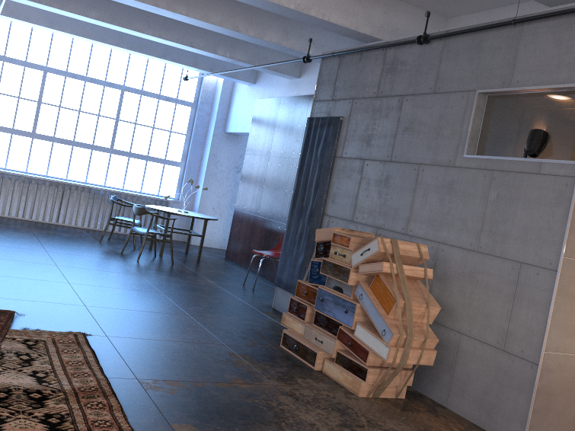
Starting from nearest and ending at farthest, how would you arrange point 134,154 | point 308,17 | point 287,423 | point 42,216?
point 287,423
point 308,17
point 42,216
point 134,154

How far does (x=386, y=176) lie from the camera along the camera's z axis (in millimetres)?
6964

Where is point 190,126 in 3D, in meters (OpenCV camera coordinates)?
(-2.11, -1.94, 14.62)

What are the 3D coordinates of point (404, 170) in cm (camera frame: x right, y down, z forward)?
(117, -45, 671)

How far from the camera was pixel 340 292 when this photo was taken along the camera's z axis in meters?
6.11

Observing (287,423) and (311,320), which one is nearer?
(287,423)

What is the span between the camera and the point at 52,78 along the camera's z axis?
13321 millimetres

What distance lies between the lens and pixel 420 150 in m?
6.52

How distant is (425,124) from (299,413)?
10.3 ft

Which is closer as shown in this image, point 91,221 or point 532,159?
point 532,159

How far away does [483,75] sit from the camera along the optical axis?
19.3 feet

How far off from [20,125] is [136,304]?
7.34 m

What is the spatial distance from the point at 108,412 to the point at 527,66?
13.4ft

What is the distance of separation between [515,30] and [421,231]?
6.43 ft

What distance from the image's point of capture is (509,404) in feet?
16.6

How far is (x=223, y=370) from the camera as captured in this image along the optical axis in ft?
18.0

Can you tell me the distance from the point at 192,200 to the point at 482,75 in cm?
966

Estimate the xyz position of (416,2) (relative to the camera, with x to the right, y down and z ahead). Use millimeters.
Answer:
(1499, -2481, 7783)

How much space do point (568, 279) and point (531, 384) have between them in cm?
81

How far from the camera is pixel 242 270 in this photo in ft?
38.8

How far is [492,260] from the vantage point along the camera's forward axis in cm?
545

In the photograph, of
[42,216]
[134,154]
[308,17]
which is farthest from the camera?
[134,154]
